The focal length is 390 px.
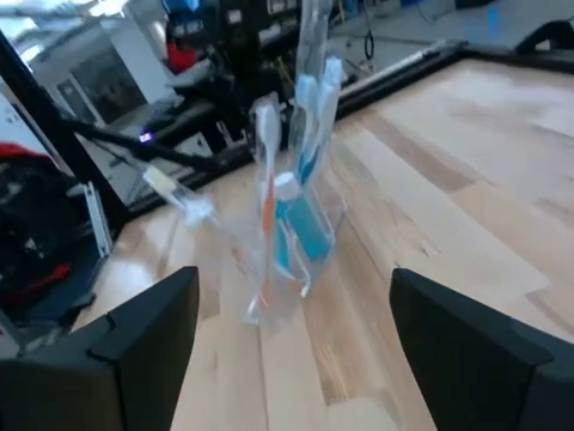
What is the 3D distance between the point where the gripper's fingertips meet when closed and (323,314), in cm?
24.2

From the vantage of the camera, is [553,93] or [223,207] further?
[223,207]

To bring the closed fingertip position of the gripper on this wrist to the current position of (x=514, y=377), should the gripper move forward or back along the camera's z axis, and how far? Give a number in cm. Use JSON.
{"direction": "back", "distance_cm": 4.5}

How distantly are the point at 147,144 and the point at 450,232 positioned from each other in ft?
1.85

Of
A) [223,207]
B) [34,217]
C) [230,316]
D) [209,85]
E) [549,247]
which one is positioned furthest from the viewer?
[34,217]

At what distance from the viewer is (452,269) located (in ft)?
1.06

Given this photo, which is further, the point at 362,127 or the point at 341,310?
the point at 362,127

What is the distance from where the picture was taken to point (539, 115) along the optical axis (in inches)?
18.19

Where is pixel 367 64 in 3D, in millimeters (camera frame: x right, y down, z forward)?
(874, -1655, 4310)

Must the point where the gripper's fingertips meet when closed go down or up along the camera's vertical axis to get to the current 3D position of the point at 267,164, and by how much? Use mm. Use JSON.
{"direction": "up", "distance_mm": 62}

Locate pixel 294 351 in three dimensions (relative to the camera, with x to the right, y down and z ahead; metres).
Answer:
(0.006, 0.111, 0.318)

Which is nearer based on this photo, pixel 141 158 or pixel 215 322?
pixel 215 322

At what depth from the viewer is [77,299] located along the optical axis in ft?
1.81

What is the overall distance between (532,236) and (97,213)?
26.48 inches

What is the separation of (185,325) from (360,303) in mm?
262

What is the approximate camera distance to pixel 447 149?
0.49 metres

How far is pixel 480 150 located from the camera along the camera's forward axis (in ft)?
1.49

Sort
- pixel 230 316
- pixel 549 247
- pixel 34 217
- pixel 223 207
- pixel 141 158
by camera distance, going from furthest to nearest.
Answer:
pixel 34 217 > pixel 141 158 > pixel 223 207 > pixel 230 316 > pixel 549 247

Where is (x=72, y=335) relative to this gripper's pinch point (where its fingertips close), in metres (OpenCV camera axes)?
(-0.040, 0.002, -0.045)

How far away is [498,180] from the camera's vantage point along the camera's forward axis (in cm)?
39.5

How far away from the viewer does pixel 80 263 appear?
4.988ft

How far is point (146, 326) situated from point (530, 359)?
0.06 meters

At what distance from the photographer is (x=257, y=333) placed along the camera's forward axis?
1.158ft

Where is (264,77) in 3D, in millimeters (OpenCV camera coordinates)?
(-40, -243, 682)

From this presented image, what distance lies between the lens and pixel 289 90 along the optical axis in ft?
2.41

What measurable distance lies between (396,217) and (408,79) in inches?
16.54

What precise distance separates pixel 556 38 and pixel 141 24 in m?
5.41
